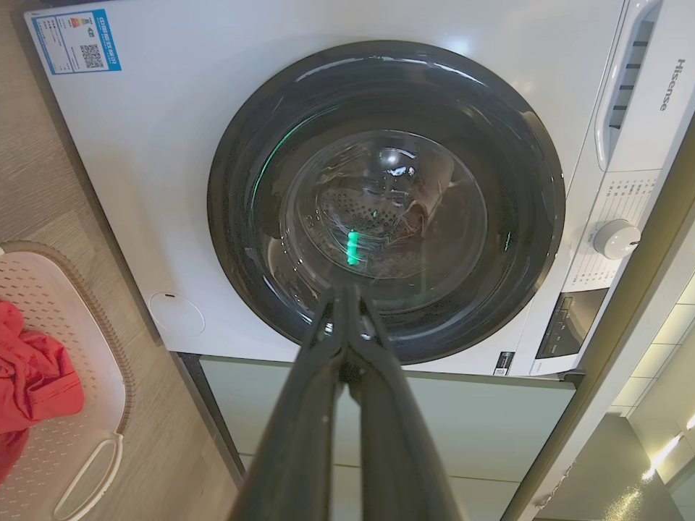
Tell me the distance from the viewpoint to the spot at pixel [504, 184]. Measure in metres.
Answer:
Depth: 0.432m.
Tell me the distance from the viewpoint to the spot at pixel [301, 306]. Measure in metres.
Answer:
Depth: 0.571m.
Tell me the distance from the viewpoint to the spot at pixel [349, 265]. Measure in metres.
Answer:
Depth: 0.570m.
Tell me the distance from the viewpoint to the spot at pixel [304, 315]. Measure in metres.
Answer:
Depth: 0.575m.
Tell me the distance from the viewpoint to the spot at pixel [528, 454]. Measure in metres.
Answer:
Depth: 0.802m.
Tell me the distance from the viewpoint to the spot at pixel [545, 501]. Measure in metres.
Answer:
Depth: 0.885m.
